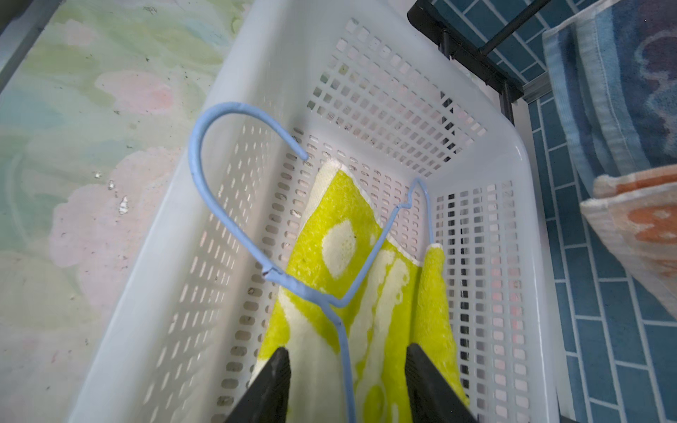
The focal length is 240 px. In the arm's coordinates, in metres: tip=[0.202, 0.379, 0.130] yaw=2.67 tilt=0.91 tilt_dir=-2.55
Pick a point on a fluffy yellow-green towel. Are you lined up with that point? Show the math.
Fluffy yellow-green towel: at (330, 219)
Where the gripper would land if it went straight down: (285, 332)
Error right in the image ≈ 0.027 m
Error up in the image ≈ 0.073 m
Image right, in the arm's axes = (cos(yaw), sin(yaw)) = (cos(2.67), sin(2.67)) = (-0.891, 0.454)
Image up, in the arm's axes = (-sin(yaw), cos(yaw)) = (-0.454, -0.891)
Move = error right × image right + error up × image up = 0.027 × (-0.891, 0.454) + 0.073 × (-0.454, -0.891) = (-0.057, -0.053) m
Goal = tip + move = (0.202, 0.379) + (-0.057, -0.053) = (0.145, 0.326) m
Distance to move = √((-0.057)² + (-0.053)²) = 0.078 m
Lined up (within 0.02 m)? 0.078 ≥ 0.02, so no
